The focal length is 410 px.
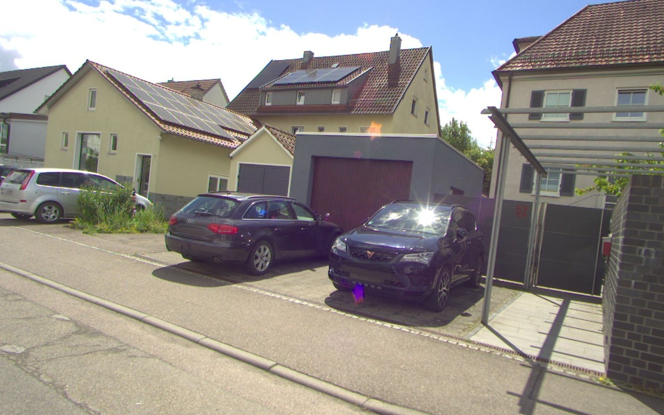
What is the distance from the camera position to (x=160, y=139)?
16890 mm

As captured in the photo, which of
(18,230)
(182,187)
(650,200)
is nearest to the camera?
(650,200)

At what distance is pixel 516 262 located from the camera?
956 centimetres

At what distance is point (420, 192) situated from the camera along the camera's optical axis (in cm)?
1049

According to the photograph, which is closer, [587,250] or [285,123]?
[587,250]

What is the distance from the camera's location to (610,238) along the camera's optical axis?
7.20 metres

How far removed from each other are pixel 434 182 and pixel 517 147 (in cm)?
413

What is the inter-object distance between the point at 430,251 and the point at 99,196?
407 inches

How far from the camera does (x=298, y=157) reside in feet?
41.4

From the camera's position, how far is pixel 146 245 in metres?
9.92

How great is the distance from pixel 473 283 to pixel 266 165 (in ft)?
27.2

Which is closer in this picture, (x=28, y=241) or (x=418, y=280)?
(x=418, y=280)

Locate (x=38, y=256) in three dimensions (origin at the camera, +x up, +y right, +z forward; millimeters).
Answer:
(-882, -5450, 7868)

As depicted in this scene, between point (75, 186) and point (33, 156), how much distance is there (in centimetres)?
1690

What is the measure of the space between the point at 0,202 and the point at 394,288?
39.3 ft

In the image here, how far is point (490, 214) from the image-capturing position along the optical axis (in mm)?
9935

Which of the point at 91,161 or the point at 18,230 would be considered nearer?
the point at 18,230

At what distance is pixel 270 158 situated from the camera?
13.9m

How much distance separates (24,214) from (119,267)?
6.40m

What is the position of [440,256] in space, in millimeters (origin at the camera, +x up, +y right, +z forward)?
(-668, 1531, 5708)

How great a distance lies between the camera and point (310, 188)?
40.9 feet

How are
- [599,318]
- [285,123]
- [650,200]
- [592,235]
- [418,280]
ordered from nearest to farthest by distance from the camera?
1. [650,200]
2. [418,280]
3. [599,318]
4. [592,235]
5. [285,123]

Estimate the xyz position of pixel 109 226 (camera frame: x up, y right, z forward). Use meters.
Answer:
(-0.52, -6.19, 11.76)
